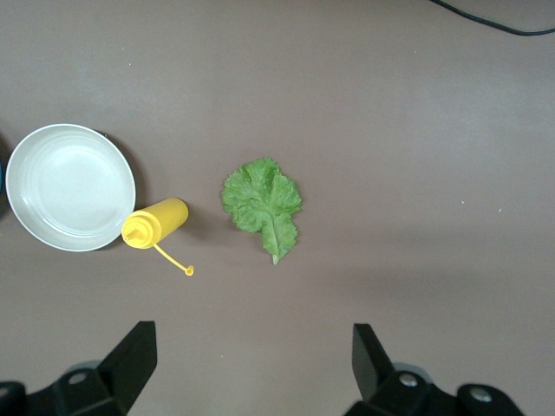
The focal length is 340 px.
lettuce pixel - (263, 205)
